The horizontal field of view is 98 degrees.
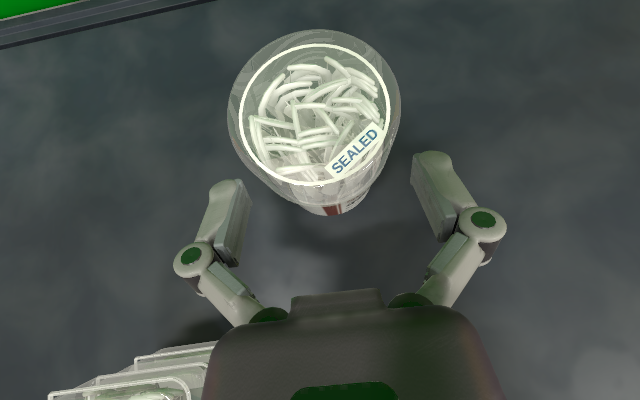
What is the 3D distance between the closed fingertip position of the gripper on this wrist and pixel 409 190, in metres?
0.065

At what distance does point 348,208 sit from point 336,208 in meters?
0.017

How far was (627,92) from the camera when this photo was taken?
0.160 metres

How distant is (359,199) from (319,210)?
0.022 meters

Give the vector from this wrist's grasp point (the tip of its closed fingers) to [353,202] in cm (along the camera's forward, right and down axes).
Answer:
(1.9, 1.3, 1.1)

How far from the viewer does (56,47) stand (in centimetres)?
20.6

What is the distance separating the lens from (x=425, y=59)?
17.5 cm

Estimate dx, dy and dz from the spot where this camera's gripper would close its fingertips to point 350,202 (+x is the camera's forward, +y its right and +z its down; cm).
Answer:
(1.4, 1.1, 1.0)

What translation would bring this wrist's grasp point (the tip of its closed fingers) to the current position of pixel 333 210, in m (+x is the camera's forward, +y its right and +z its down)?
(0.021, 0.004, 0.015)

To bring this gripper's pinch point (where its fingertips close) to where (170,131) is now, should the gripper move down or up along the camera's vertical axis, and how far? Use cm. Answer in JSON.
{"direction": "up", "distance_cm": 3.6}

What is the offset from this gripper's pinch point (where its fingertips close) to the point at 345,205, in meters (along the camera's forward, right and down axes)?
(0.016, 0.009, 0.012)

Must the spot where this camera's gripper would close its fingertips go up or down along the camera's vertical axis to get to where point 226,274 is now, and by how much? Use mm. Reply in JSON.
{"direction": "down", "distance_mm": 32}

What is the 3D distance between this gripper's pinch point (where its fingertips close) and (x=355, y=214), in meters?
0.050

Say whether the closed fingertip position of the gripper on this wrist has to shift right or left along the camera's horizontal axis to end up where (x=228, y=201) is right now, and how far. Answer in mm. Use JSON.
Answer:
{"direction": "left", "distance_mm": 38}

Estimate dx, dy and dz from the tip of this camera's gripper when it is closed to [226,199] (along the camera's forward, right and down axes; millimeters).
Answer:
(-13, -39, 9)

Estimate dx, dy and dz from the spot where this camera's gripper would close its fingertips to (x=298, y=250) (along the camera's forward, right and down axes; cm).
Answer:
(4.2, -1.6, 3.9)

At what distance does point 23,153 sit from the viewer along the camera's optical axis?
0.193 m

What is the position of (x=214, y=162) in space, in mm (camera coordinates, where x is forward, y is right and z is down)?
(177, -67, -24)

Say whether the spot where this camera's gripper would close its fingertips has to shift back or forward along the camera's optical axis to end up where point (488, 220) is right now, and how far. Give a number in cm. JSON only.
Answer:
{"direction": "back", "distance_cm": 3.7}
